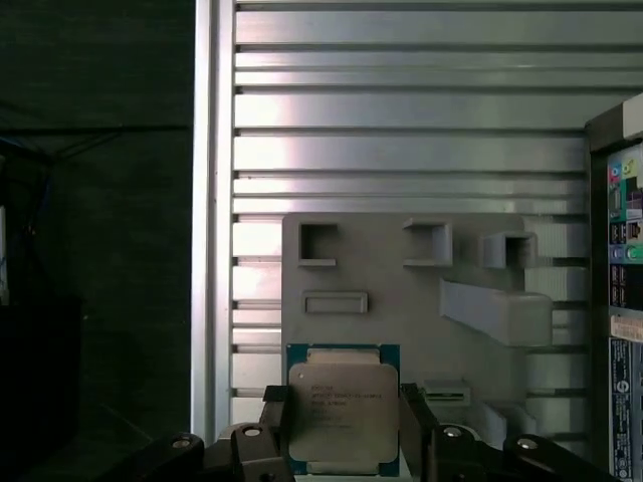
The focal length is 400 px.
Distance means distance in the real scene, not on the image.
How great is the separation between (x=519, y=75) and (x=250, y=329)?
34.3 cm

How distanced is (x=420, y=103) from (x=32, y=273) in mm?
1290

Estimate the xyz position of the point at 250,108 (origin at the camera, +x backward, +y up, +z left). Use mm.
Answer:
(-370, 127, 64)

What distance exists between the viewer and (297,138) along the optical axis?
368 millimetres

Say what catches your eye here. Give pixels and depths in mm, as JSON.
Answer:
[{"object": "cpu", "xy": [341, 410], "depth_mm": 152}, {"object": "grey fixture plate", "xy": [402, 300], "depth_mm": 356}]

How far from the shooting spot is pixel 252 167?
0.368 metres

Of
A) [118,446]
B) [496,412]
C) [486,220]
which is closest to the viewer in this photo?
[496,412]

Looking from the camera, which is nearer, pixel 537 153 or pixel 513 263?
pixel 513 263

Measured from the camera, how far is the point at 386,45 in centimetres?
37.1

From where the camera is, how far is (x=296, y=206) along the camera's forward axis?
36.7 centimetres

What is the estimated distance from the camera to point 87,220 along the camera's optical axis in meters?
1.228

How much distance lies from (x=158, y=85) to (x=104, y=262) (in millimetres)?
576

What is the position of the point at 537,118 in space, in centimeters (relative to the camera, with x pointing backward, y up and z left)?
(-36.6, 11.7, -20.1)

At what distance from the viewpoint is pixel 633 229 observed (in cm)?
31.7

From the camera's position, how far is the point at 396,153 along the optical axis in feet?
1.204

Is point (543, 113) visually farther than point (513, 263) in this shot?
Yes

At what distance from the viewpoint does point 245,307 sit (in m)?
0.366

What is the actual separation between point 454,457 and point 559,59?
40.0cm
